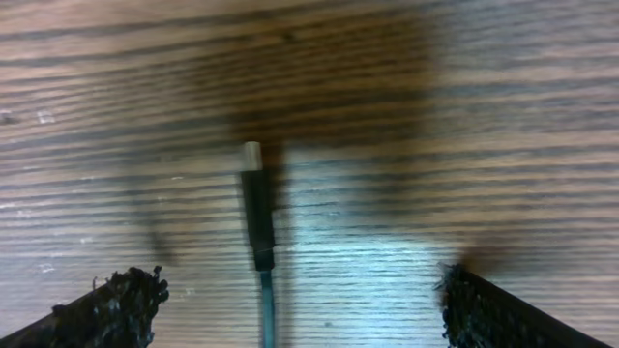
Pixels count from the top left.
In this picture, how far from the camera is the spot at column 107, row 333? Roughly is fine. Say it as you would aloud.
three inches
In this picture, how far from the camera is the spot at column 237, row 193? Roughly is fine. Say it as you would aloud.
four inches
Please tell me the depth of the spot at column 316, row 192 as seen from the camera. Roughly is fine. Say it as you would aloud.
three inches
What is the distance between the spot at column 580, row 23 and the spot at column 107, row 333, measured point to point? Roughly is fine. Say it as you would aloud.
five inches
What's the camera's distance to the spot at column 100, row 17? Roughly is fine. Say it as you would aloud.
three inches
How far into the scene is the spot at column 301, row 194, counting from the camera? Roughly is fine. Say it as you would aloud.
four inches
